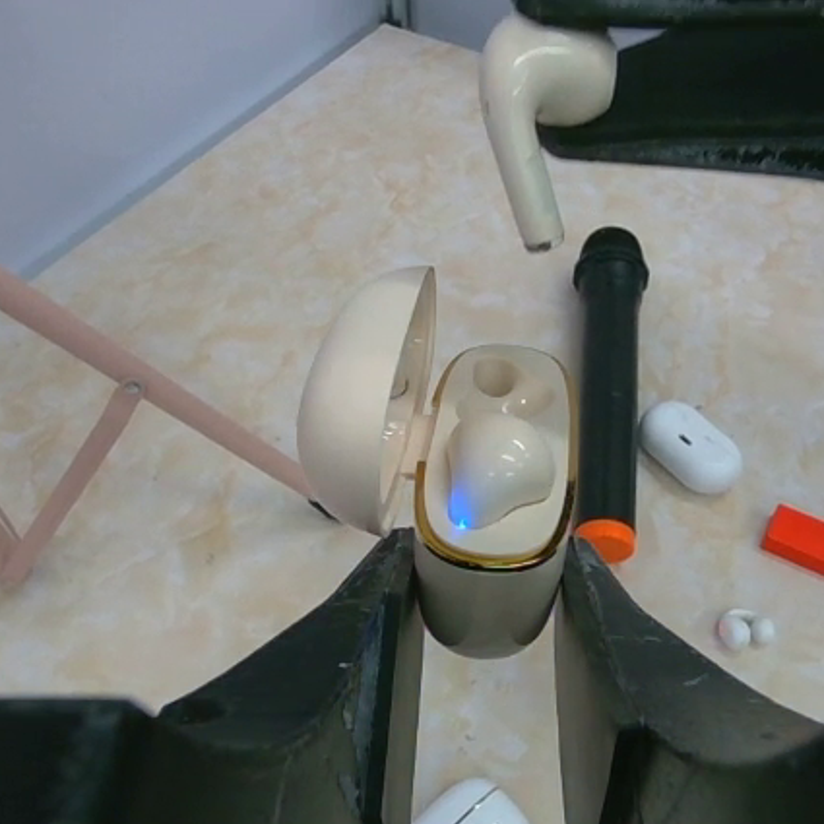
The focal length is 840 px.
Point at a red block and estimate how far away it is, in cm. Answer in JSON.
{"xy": [813, 539], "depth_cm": 45.5}
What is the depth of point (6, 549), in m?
0.409
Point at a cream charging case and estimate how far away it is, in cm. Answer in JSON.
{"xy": [487, 605], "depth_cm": 11.6}
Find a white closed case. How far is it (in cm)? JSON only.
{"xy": [689, 448], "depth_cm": 48.0}
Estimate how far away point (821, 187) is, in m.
0.672
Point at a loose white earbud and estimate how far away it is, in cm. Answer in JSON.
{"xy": [745, 629], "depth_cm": 42.3}
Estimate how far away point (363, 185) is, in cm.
66.8
